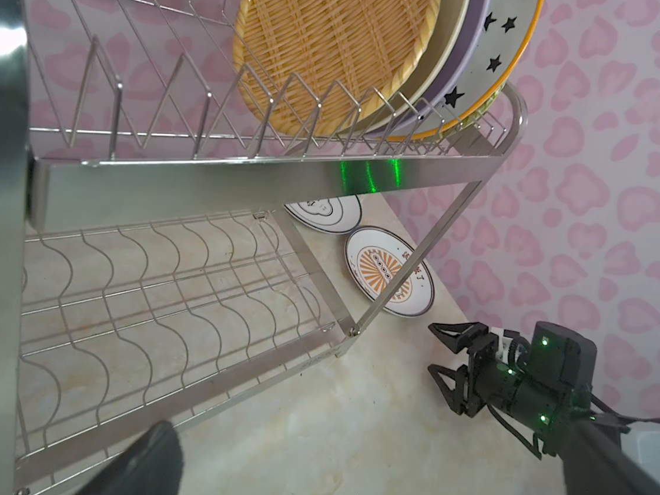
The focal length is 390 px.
From the gripper, is the steel dish rack at (102, 183) toward the left or right edge of the image? Return JSON.
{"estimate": "left"}
For the wicker plate at (337, 14), the stationary target, which direction must the steel dish rack at (102, 183) be moved horizontally in the image? Return JSON.
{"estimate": "right"}
With a forward move of 4.2 centimeters, do the fingertips end up beyond where they'd be level with the steel dish rack at (102, 183)? Return JSON.
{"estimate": false}
If the gripper were moved 67 centimeters forward, would its fingertips stop short of the wicker plate at (337, 14)? Return JSON.
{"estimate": false}
To get the steel dish rack at (102, 183) to the wicker plate at (337, 14), which way does it have to go in the frame: down or up? Return JSON.
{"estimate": "up"}
